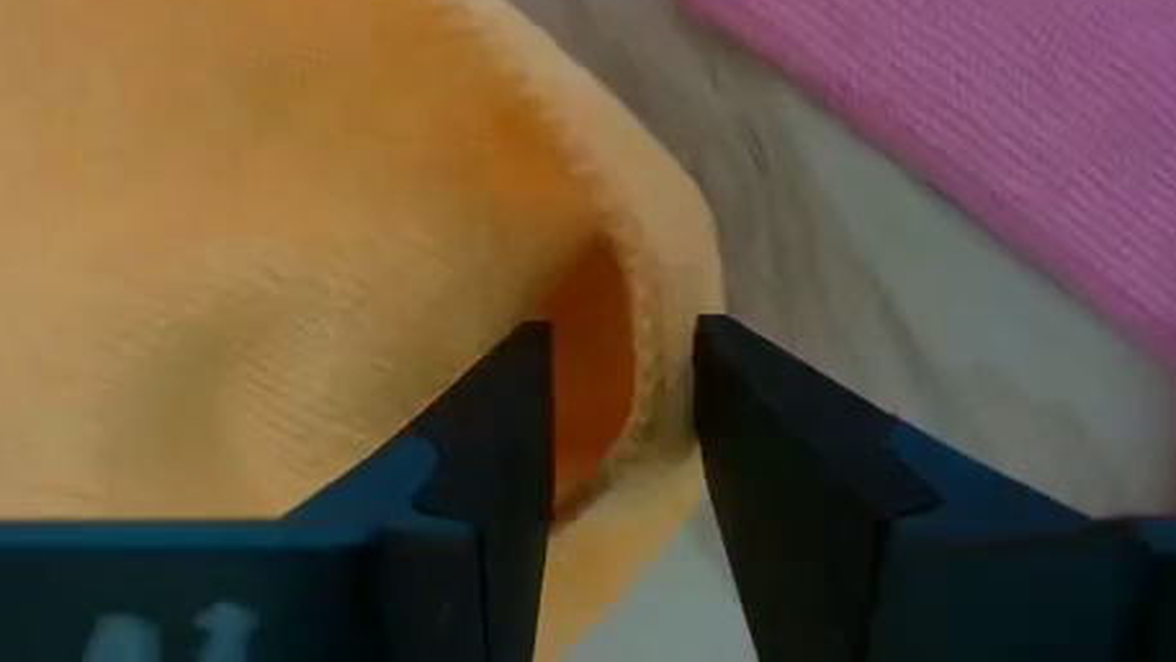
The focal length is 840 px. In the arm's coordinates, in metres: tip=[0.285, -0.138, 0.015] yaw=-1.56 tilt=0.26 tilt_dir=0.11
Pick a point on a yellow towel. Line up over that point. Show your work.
Yellow towel: pixel (165, 171)
Where the gripper would land: (620, 355)
Error right in the image ≈ -0.069 m
Error up in the image ≈ 0.024 m
Image right, in the arm's axes = (cos(yaw), sin(yaw)) = (cos(-1.56), sin(-1.56)) = (0.011, -1.000)
Image up, in the arm's axes = (-sin(yaw), cos(yaw)) = (1.000, 0.011)
Move = error right × image right + error up × image up = -0.069 × (0.011, -1.000) + 0.024 × (1.000, 0.011) = (0.023, 0.069) m
Goal = tip + move = (0.285, -0.138) + (0.023, 0.069) = (0.308, -0.069) m
Length of the move = √(0.023² + 0.069²) = 0.073 m
Already lined up (within 0.02 m)? 0.073 ≥ 0.02, so no
